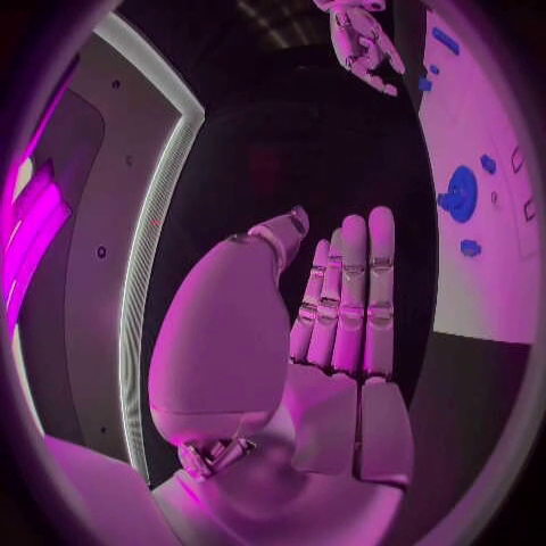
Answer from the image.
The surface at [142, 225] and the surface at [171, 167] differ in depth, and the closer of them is the surface at [142, 225].
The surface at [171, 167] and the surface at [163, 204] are 27.0 cm apart.
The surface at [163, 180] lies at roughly 95.3 cm from the camera.
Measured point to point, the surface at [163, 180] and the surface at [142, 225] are 33.6 cm apart.
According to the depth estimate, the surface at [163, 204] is 96.6 cm from the camera.
